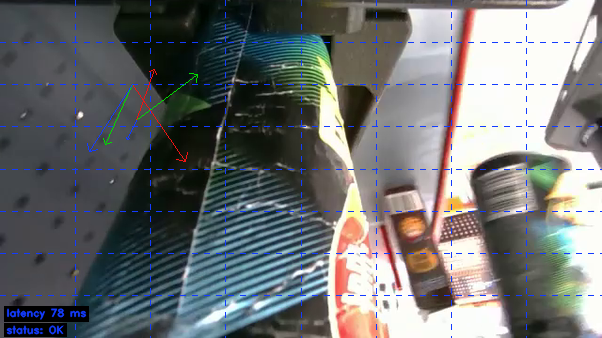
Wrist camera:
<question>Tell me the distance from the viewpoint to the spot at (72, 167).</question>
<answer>8.8 inches</answer>
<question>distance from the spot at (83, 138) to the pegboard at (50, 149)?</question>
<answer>1.1 inches</answer>
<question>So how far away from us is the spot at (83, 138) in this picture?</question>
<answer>9.3 inches</answer>
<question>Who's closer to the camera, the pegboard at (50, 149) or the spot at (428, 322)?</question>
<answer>the pegboard at (50, 149)</answer>
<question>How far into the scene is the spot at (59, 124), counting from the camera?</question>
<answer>8.7 inches</answer>
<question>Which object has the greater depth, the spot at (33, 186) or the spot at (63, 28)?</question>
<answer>the spot at (63, 28)</answer>
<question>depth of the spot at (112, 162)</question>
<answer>10.1 inches</answer>
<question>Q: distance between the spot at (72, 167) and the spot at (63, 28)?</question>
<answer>4.1 inches</answer>
